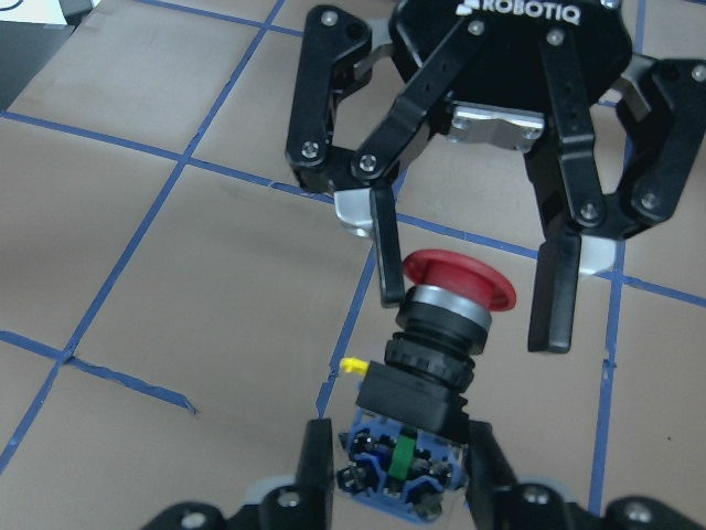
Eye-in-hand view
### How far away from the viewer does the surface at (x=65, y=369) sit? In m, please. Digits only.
0.465

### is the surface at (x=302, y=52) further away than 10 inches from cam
no

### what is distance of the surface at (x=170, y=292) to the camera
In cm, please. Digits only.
50.1

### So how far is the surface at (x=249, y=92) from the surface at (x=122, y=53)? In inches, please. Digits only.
7.1

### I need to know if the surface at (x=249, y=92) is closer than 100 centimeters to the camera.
yes

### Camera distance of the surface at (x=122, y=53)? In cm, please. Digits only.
65.4

